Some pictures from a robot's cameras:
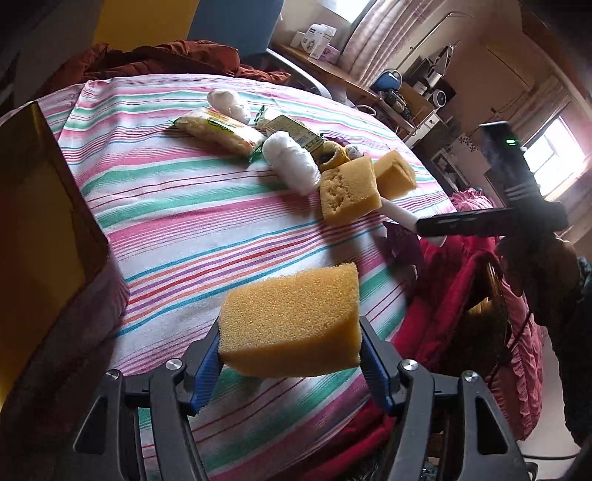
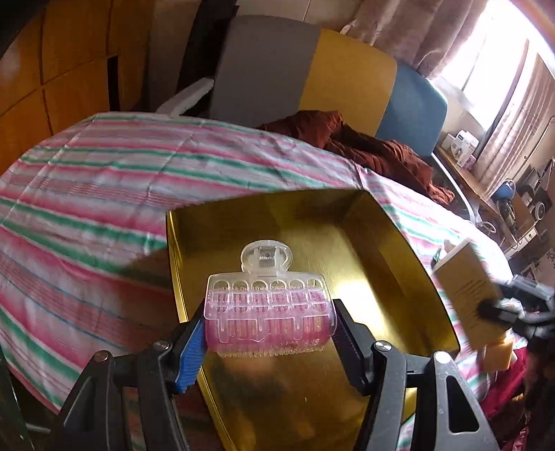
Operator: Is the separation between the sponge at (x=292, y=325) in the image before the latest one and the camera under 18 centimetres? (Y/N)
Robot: Y
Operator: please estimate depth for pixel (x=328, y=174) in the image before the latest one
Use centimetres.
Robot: approximately 23.2 centimetres
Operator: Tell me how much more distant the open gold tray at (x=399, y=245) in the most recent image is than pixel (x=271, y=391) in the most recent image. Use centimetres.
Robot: approximately 10.8 centimetres
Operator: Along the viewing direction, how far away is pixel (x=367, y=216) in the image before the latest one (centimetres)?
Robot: approximately 28.3 centimetres
